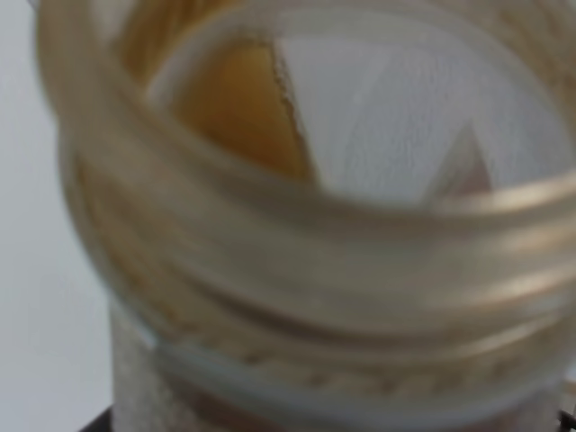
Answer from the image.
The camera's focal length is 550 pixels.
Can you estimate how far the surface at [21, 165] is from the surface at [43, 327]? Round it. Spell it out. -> eight centimetres
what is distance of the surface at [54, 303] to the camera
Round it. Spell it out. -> twenty-seven centimetres
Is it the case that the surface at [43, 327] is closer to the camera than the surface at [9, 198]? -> no
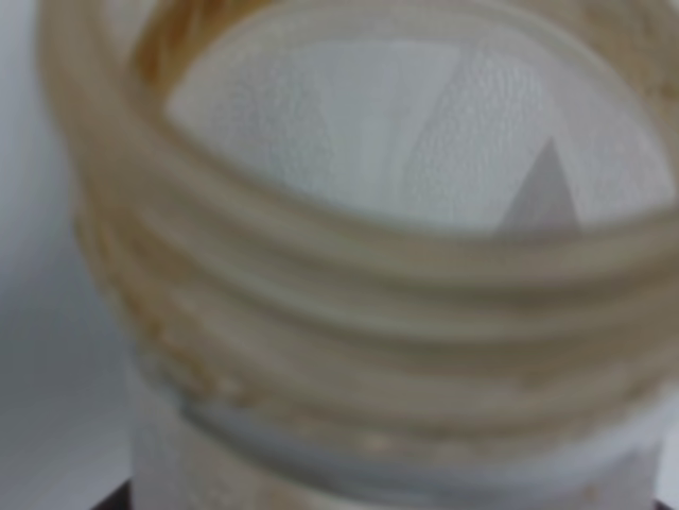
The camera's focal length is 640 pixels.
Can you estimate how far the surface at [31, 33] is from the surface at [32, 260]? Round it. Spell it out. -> eight centimetres
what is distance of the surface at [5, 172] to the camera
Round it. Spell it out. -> twenty centimetres
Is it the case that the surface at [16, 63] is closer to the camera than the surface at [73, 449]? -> no
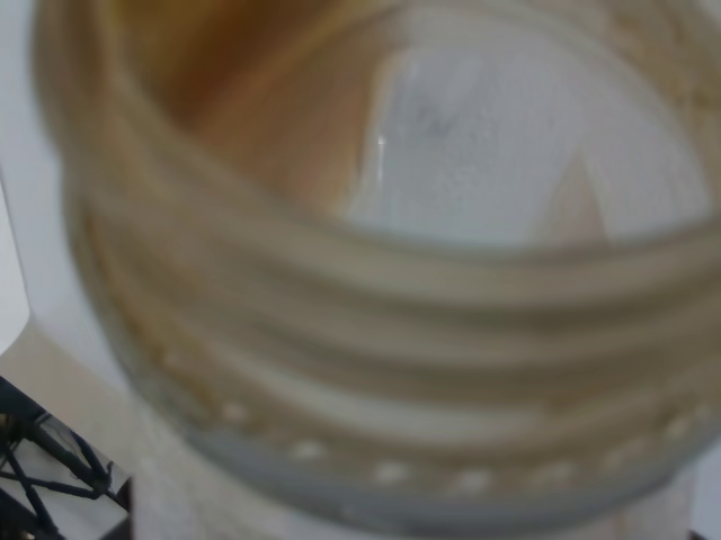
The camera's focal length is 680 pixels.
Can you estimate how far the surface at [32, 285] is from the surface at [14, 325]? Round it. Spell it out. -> three centimetres
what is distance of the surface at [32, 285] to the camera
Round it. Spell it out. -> forty centimetres
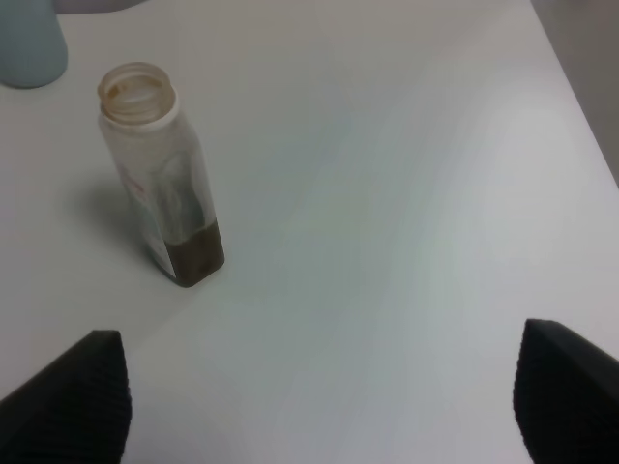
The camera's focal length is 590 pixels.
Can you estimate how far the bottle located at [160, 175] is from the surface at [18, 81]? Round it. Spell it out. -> twenty-seven centimetres
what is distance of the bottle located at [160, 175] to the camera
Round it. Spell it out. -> thirty-three centimetres
